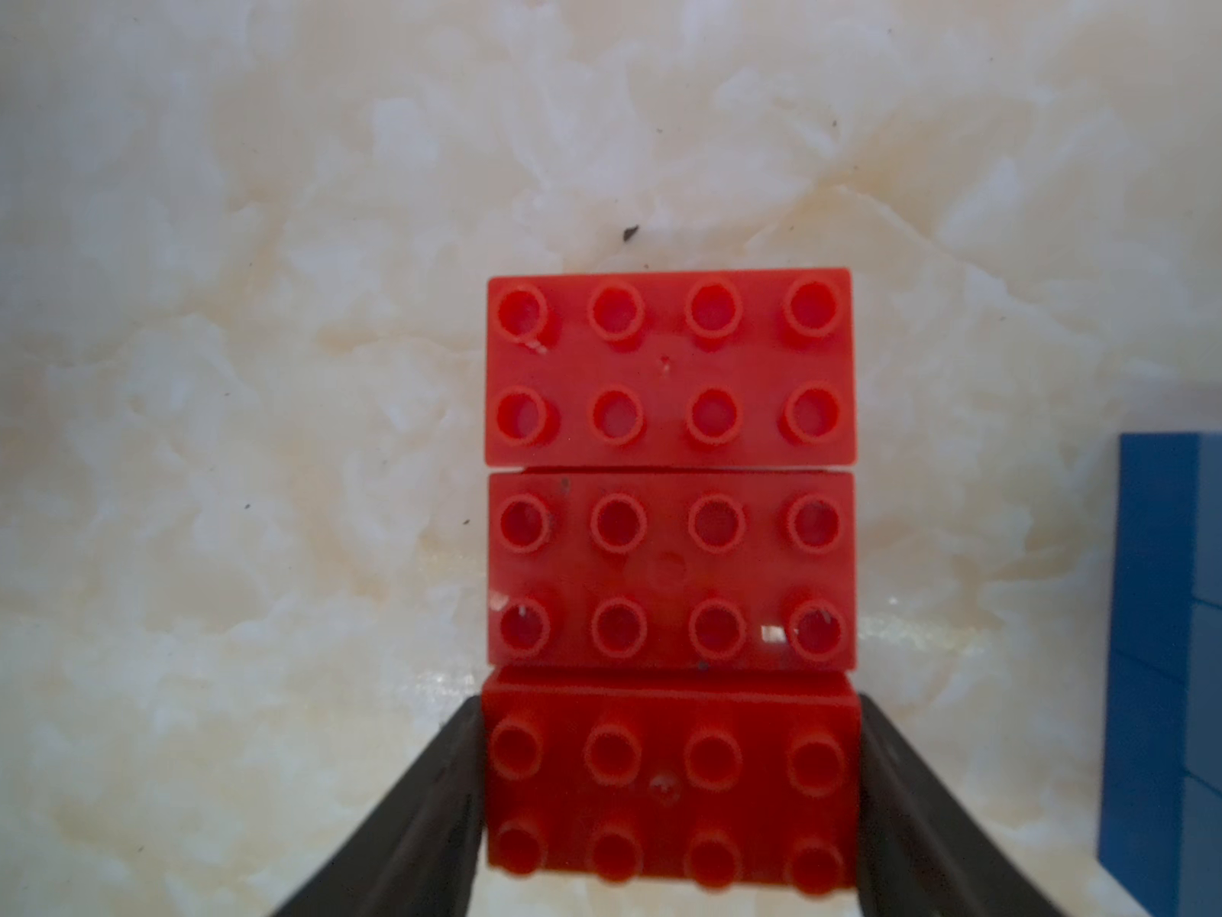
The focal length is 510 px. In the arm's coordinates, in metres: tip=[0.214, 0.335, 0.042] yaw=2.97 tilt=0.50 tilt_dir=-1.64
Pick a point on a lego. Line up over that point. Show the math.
Lego: at (670, 365)
Where the gripper would land: (671, 737)
Offset right in the image ≈ -0.001 m
Offset up in the image ≈ 0.062 m
Image right, in the arm's axes = (cos(yaw), sin(yaw)) = (cos(2.97), sin(2.97)) = (-0.985, 0.171)
Image up, in the arm's axes = (-sin(yaw), cos(yaw)) = (-0.171, -0.985)
Move = offset right × image right + offset up × image up = -0.001 × (-0.985, 0.171) + 0.062 × (-0.171, -0.985) = (-0.010, -0.061) m
Goal = tip + move = (0.214, 0.335) + (-0.010, -0.061) = (0.204, 0.274) m
Length of the move = √((-0.010)² + (-0.061)²) = 0.062 m
Lined up to begin with (within 0.02 m)? 0.062 ≥ 0.02, so no
